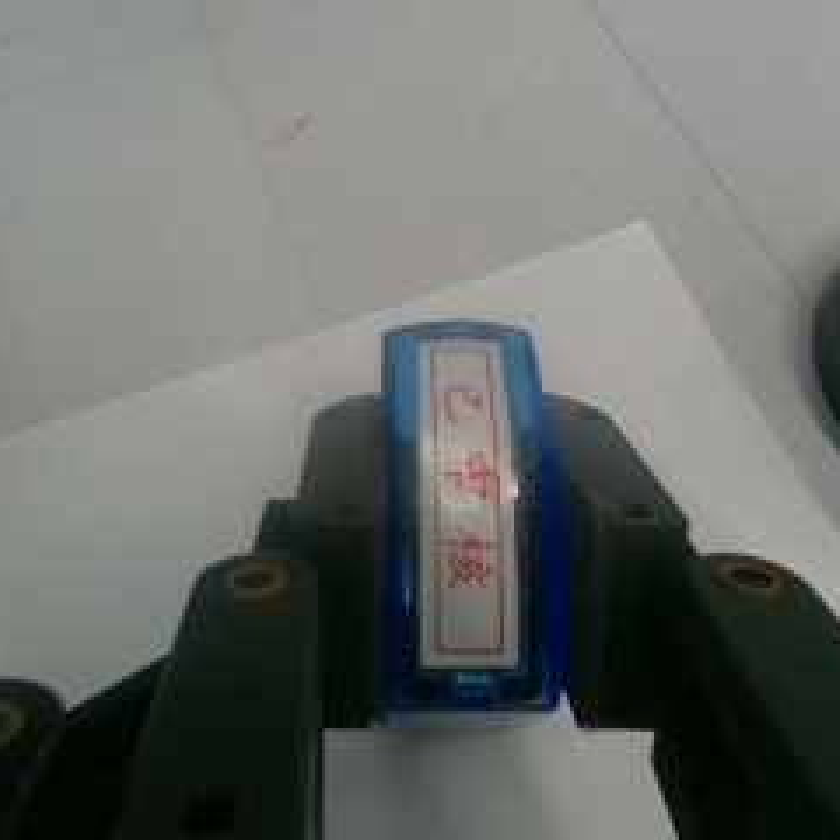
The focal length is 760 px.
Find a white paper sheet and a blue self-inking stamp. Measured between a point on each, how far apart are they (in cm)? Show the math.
White paper sheet: at (113, 498), depth ≈ 14.3 cm
Blue self-inking stamp: at (474, 600), depth ≈ 8.6 cm
Offset across the image ≈ 6.2 cm
Depth offset = 14.3 - 8.6 = 5.7 cm
Total distance = sqrt(offset across the image^2 + depth offset^2) = sqrt(6.2^2 + 5.7^2) = 8.4 cm
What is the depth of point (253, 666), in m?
0.060
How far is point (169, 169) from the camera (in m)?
0.174
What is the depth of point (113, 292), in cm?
16.2
